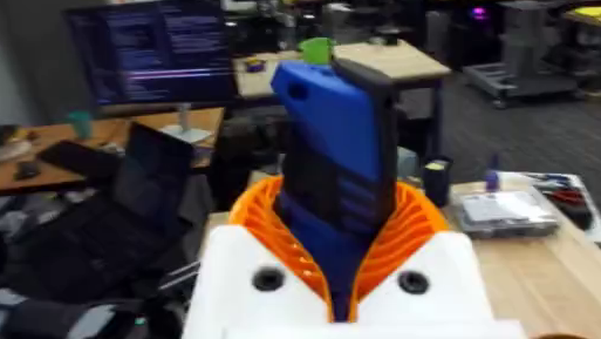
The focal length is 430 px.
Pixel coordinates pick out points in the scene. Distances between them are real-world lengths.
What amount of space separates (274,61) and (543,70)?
2.64 metres

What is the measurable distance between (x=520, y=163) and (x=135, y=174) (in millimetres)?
2402

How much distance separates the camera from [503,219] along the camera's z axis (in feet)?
2.78

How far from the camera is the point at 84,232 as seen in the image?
101.1 centimetres

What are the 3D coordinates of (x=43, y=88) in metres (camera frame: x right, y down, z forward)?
(-1.728, -0.548, 3.000)

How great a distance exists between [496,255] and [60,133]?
1.71 m

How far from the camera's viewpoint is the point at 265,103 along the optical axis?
2.09 meters

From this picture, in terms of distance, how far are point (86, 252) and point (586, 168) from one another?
8.898 ft

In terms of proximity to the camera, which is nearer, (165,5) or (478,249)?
(478,249)

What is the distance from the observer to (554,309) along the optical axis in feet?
2.21

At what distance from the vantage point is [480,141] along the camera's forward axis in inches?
117.84

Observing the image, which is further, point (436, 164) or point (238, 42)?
point (238, 42)

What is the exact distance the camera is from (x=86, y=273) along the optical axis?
0.90 m

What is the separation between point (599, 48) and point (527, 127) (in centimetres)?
123.8

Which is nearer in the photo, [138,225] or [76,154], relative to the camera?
[138,225]

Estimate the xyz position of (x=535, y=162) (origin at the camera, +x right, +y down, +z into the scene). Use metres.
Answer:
(1.497, -0.044, 2.636)

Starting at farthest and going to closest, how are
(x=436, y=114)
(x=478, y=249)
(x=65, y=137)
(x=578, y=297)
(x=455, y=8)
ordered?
1. (x=455, y=8)
2. (x=436, y=114)
3. (x=65, y=137)
4. (x=478, y=249)
5. (x=578, y=297)

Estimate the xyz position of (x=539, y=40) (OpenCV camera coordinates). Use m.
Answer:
(2.065, -1.116, 3.561)

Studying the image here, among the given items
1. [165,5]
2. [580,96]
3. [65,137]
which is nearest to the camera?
[165,5]

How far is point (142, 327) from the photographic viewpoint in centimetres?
47.6

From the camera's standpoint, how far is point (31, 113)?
307.5 centimetres

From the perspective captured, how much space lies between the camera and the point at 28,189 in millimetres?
1415

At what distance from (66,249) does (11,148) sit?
0.89 meters
